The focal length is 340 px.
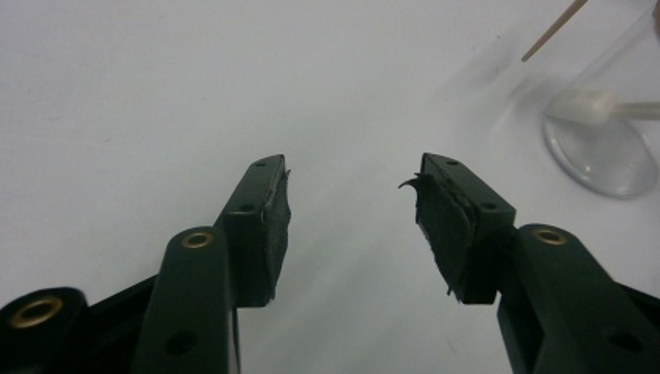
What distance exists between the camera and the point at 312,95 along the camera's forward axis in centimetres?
20.6

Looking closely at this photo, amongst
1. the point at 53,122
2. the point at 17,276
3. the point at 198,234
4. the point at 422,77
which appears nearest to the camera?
the point at 198,234

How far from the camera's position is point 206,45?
213 mm

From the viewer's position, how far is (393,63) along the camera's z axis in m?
0.226

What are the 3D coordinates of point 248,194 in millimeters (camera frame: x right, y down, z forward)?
(-21, 2, 85)

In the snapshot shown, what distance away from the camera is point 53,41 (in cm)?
20.2

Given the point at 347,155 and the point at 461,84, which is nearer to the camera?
the point at 347,155

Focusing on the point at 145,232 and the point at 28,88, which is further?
the point at 28,88

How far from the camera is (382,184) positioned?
18.5 centimetres

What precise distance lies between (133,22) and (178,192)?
0.418 ft

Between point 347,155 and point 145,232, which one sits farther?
point 347,155

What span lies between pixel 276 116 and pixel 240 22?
80 mm

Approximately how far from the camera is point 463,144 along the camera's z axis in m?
0.204

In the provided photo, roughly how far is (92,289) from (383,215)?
139mm

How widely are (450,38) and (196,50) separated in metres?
0.175

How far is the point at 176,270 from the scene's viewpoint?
0.065 m

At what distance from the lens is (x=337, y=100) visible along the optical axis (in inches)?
8.15

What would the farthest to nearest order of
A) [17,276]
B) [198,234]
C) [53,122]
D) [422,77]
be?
[422,77]
[53,122]
[17,276]
[198,234]

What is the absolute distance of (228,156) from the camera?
0.182 metres

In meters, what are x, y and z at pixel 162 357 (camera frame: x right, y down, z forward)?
(-0.024, 0.024, 0.048)

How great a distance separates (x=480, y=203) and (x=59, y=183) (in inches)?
7.47

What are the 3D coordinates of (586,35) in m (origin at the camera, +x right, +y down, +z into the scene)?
(0.201, -0.119, 0.263)

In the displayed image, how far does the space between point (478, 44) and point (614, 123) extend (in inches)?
4.10
